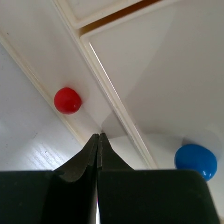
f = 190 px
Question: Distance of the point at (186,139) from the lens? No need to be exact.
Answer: 9 centimetres

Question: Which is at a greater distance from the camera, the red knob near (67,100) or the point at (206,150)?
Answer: the red knob near (67,100)

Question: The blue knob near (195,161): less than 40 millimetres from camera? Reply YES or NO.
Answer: NO

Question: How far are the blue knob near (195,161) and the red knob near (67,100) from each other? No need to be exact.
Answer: 8 centimetres

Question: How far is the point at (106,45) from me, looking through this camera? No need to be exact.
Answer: 8 centimetres

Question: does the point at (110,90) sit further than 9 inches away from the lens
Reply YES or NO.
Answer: NO

